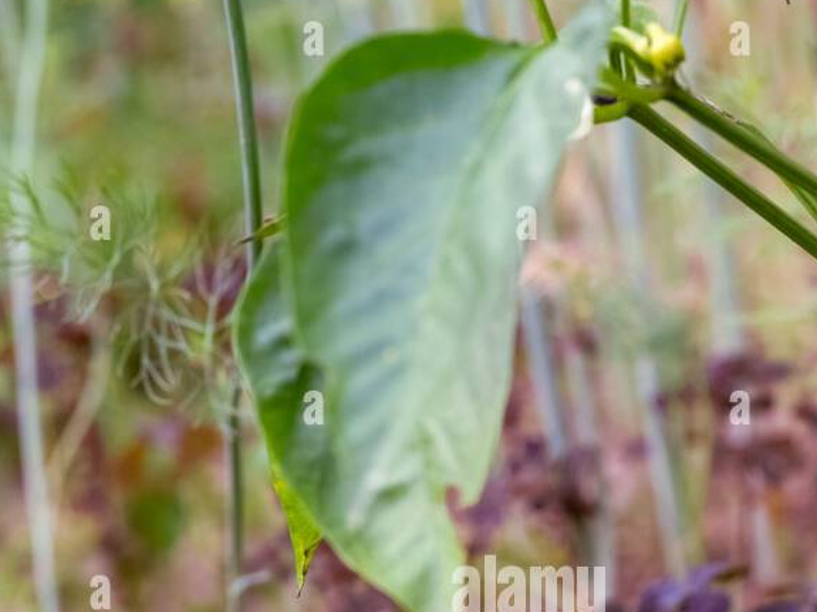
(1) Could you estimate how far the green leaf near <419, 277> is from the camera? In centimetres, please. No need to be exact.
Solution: In camera coordinates, the green leaf near <419, 277> has a depth of 49 cm.
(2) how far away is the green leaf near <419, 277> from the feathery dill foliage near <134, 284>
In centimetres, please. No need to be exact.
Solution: From the feathery dill foliage near <134, 284> to the green leaf near <419, 277> it is 36 cm.
